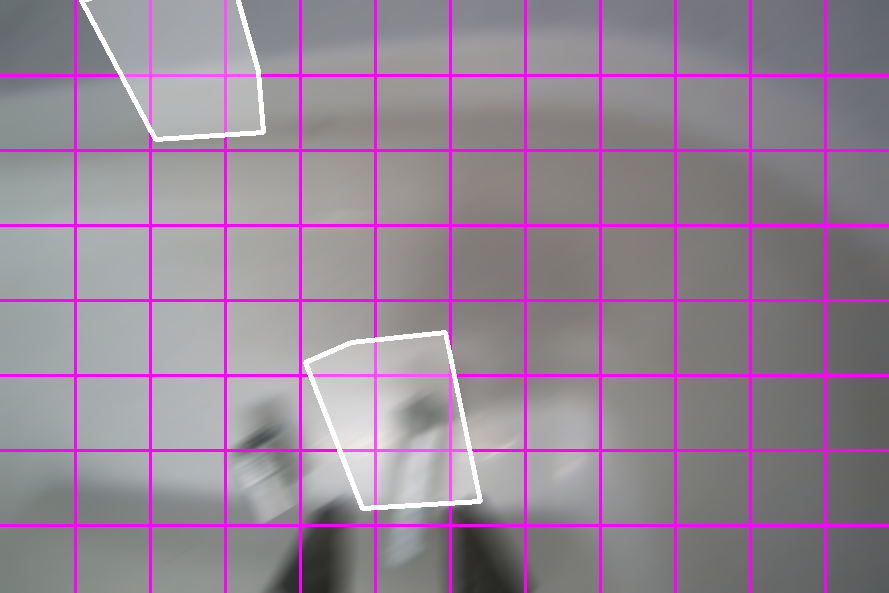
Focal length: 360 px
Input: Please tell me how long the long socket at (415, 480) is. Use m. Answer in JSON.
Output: {"answer_m": 0.05}
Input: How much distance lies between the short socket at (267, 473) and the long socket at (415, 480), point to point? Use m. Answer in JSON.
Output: {"answer_m": 0.05}
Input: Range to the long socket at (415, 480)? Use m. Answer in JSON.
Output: {"answer_m": 0.11}
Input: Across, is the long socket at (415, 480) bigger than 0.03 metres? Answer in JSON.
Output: {"answer": false}
